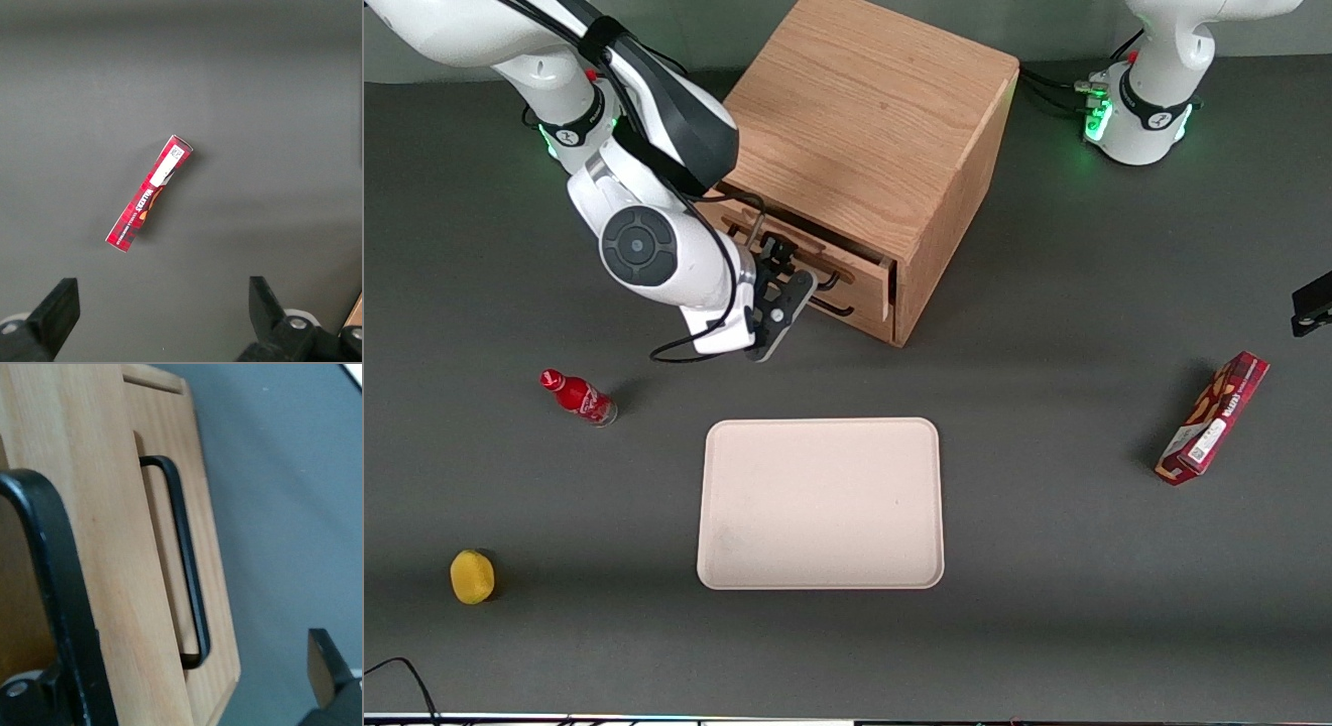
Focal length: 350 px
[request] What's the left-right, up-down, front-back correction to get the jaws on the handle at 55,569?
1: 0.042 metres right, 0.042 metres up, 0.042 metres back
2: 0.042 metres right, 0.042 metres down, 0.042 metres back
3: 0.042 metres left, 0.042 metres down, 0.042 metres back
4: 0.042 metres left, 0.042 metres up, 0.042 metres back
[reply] 4
